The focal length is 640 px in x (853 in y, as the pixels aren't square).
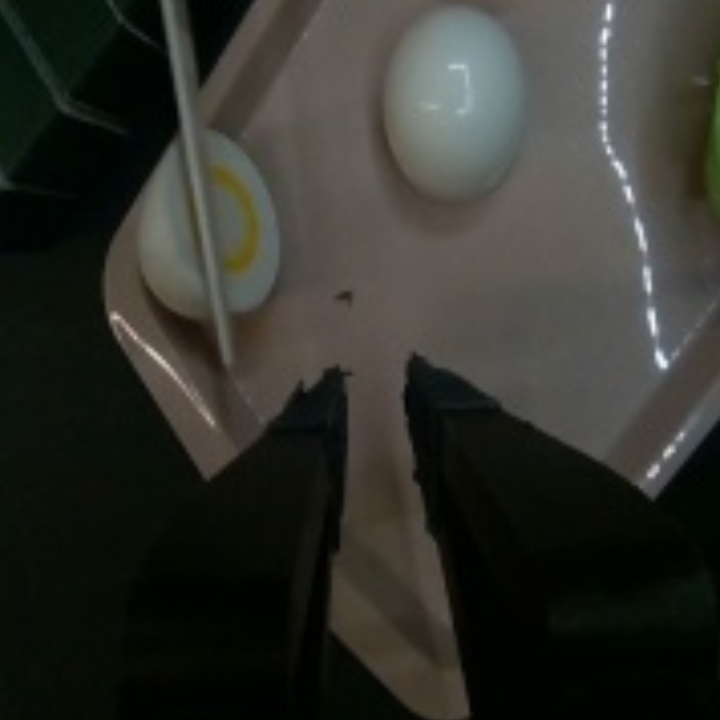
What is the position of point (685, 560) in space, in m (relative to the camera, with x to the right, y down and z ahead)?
(0.039, 0.018, 0.078)

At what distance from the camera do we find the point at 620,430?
178 mm

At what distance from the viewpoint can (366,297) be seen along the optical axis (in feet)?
0.598

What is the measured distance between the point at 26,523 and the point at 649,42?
0.214m

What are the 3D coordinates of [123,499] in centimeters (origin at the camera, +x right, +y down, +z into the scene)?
(-7.3, 3.2, 19.6)

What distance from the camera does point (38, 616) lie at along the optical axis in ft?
0.662

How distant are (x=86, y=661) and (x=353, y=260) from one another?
12.7 centimetres

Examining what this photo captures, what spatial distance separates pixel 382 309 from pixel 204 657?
0.390 feet

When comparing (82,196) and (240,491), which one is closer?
(240,491)

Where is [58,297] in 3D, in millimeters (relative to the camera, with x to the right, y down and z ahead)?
(-93, -15, 193)

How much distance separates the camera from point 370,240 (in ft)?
0.594

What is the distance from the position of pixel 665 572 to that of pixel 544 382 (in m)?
0.106

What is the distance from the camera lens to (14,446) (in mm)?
198

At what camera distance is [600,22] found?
17.2 centimetres

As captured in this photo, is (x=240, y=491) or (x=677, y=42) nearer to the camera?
(x=240, y=491)

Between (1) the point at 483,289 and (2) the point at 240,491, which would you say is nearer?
(2) the point at 240,491

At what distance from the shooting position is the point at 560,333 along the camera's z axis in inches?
7.03

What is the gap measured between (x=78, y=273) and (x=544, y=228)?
0.139 meters

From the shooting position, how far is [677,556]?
0.078 metres

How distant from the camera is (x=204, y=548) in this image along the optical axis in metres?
0.080

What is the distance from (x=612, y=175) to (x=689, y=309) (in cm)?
3.5
